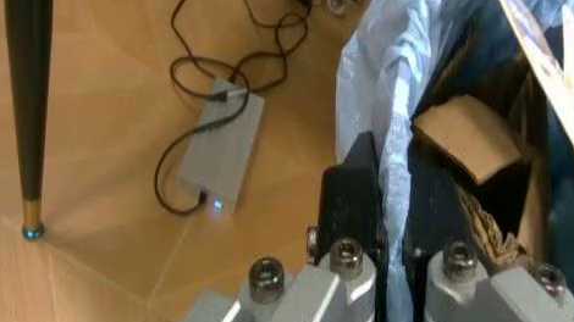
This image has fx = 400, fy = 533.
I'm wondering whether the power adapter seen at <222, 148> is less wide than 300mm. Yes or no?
Yes.
